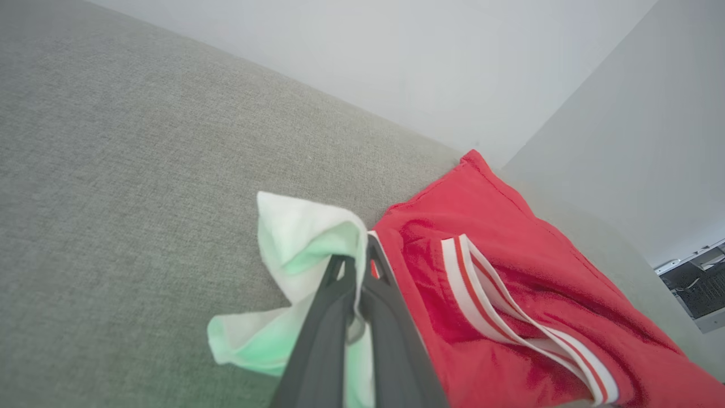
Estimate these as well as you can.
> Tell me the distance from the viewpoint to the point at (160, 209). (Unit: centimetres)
14.8 cm.
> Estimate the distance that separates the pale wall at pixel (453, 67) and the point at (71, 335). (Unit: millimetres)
579 mm.
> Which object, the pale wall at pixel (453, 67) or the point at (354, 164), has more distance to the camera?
The pale wall at pixel (453, 67).
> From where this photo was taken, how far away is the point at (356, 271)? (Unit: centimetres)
8.1 cm.
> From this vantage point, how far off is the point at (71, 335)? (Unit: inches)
4.0 in.
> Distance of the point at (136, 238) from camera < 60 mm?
Nope.
